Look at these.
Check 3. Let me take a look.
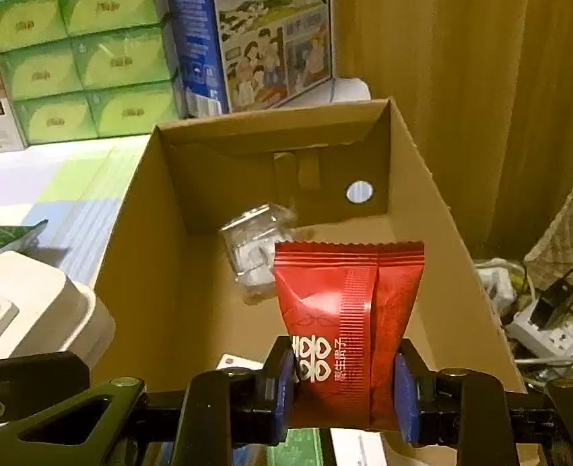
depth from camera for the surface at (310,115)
43.1cm
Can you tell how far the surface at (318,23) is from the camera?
70.6cm
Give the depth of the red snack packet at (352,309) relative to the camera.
13.5cm
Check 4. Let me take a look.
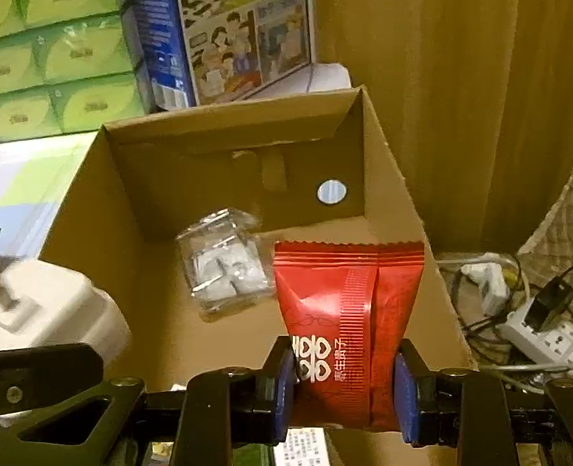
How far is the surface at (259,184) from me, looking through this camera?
42.7cm
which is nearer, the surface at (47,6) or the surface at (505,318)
The surface at (47,6)
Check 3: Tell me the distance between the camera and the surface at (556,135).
83.7cm
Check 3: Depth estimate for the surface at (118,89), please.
65.1cm
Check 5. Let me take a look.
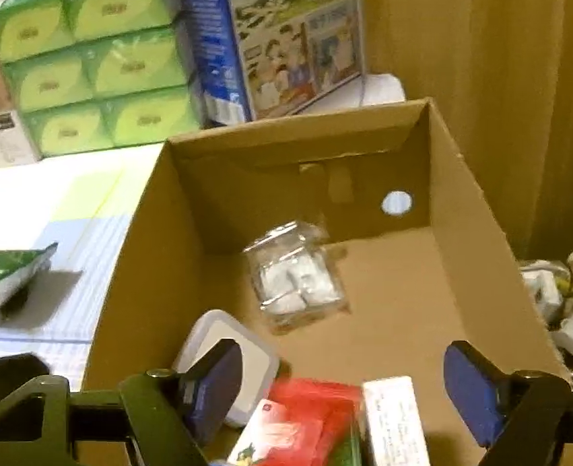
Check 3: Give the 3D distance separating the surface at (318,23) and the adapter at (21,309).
66.1cm
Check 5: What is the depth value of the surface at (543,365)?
19.8cm
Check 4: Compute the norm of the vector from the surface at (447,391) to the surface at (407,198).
18.6cm
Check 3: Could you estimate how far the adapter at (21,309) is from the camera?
15.4cm
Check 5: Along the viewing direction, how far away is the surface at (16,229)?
57.6cm
